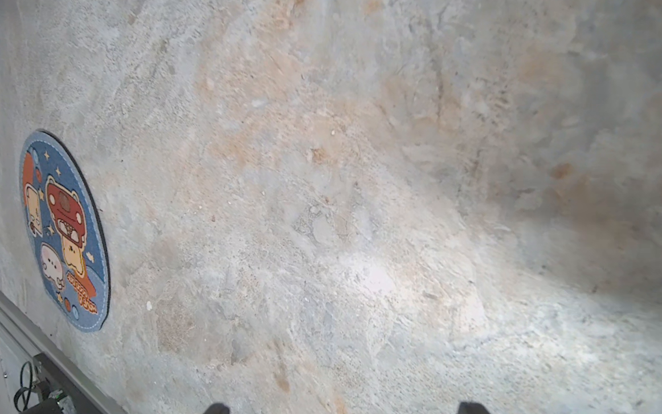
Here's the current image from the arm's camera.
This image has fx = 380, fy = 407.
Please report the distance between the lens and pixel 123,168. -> Approx. 28.1cm.
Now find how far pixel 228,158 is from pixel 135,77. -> Approx. 9.5cm.
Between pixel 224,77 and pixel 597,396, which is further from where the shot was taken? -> Pixel 224,77.
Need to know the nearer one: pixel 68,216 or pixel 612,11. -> Pixel 612,11.
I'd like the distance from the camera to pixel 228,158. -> Approx. 20.8cm.
